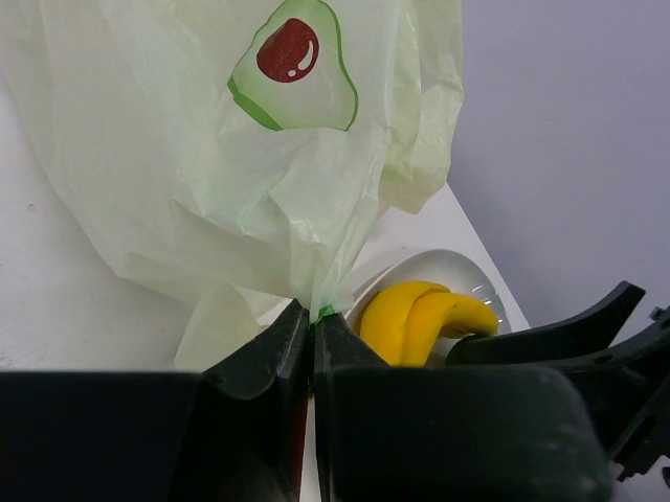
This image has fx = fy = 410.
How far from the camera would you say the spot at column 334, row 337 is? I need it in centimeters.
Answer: 9.9 cm or so.
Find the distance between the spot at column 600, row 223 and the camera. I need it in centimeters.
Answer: Estimated at 54.8 cm.
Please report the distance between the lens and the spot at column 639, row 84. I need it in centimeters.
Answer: Approximately 47.2 cm.
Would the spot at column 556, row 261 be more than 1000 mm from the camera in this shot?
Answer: no
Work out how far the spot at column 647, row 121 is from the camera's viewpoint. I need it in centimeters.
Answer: The camera is 48.0 cm from the spot at column 647, row 121.
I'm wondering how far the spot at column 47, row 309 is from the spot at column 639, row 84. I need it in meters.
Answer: Around 0.610 m.
